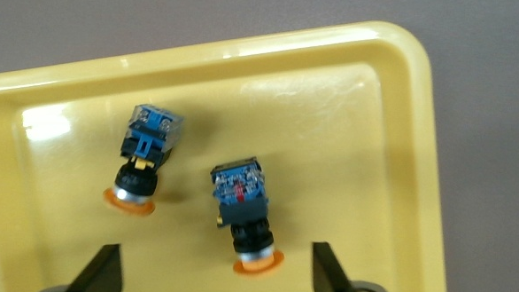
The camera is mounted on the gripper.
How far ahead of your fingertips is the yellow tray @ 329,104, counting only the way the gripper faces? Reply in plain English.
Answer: Counting only the direction the gripper points, the yellow tray @ 329,104 is ahead of the jaw tips by 3.8 in.
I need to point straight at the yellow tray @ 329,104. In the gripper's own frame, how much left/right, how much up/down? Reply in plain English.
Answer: The in-plane displacement from the gripper axis to the yellow tray @ 329,104 amounts to 3.1 in to the right and 2.5 in up.
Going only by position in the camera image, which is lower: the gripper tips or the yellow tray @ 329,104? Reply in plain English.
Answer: The gripper tips are lower in the camera image.
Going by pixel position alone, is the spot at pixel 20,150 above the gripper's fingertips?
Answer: Yes.
